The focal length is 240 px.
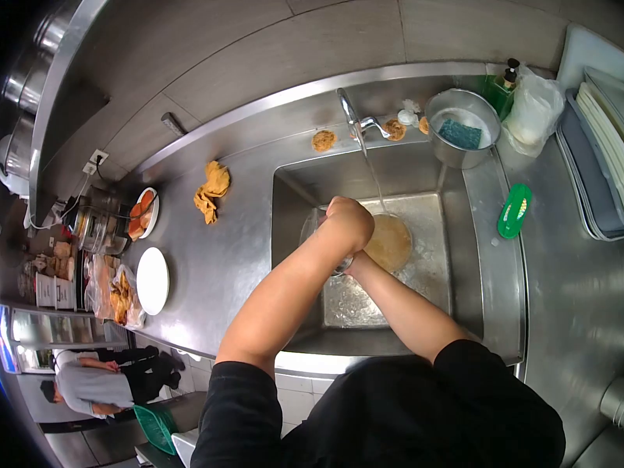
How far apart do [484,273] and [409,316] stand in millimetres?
222

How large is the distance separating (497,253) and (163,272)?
1.00m

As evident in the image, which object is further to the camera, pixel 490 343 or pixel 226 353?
pixel 490 343

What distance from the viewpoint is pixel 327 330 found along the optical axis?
0.90 meters

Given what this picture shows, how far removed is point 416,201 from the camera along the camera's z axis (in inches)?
33.46

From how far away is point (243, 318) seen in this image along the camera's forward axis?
293mm

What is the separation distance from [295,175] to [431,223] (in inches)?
20.66

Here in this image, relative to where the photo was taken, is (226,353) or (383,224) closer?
(226,353)

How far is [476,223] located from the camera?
0.45m

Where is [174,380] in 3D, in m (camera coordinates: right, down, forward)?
(-1.499, 1.502, 1.852)

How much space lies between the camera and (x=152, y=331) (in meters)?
0.81

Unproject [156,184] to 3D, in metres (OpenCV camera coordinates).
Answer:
(-0.727, -0.228, 0.927)

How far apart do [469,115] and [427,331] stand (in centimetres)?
51.6

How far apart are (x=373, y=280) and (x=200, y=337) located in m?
0.61

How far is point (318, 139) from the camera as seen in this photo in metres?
0.65

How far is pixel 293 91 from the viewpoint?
52.4 cm

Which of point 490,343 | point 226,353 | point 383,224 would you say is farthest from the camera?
point 383,224

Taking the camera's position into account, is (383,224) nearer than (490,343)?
No

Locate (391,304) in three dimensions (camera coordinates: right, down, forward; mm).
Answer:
(141, 128, 402)

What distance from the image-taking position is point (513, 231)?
14.95 inches

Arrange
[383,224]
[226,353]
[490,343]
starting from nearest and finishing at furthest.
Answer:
[226,353] → [490,343] → [383,224]

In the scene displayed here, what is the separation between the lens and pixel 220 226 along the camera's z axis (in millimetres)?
725

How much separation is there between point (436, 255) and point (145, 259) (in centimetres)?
111.6
